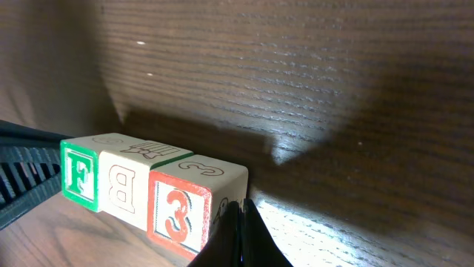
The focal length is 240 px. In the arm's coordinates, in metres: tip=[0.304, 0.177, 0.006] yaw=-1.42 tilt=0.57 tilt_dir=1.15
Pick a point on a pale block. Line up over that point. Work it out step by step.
Pale block: pixel (195, 185)
Spot straight below the gripper: (253, 203)
Offset right in the image: about -0.008 m
Offset up in the image: about 0.017 m
Image right, in the arm's axes = (cos(yaw), sin(yaw)) = (cos(-1.42), sin(-1.42)) = (0.150, -0.989)
Image up, in the arm's axes = (-sin(yaw), cos(yaw)) = (0.989, 0.150)
Move = offset right * image right + offset up * image up = -0.008 * (0.150, -0.989) + 0.017 * (0.989, 0.150) = (0.016, 0.010) m
Goal = tip + move = (0.304, 0.177) + (0.016, 0.010) = (0.320, 0.187) m
Distance to move = sqrt(0.016^2 + 0.010^2) = 0.019 m
Lined up to begin with (within 0.02 m)? 0.019 < 0.02, so yes
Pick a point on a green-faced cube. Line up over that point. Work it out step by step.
Green-faced cube: pixel (81, 149)
Spot straight below the gripper: (253, 203)
Offset right in the image: about -0.074 m
Offset up in the image: about 0.024 m
Image right, in the arm's axes = (cos(yaw), sin(yaw)) = (cos(-1.42), sin(-1.42)) = (0.150, -0.989)
Image up, in the arm's axes = (-sin(yaw), cos(yaw)) = (0.989, 0.150)
Move = offset right * image right + offset up * image up = -0.074 * (0.150, -0.989) + 0.024 * (0.989, 0.150) = (0.013, 0.077) m
Goal = tip + move = (0.304, 0.177) + (0.013, 0.077) = (0.317, 0.254) m
Distance to move = sqrt(0.013^2 + 0.077^2) = 0.078 m
Lined up to begin with (within 0.02 m)? 0.078 >= 0.02, so no
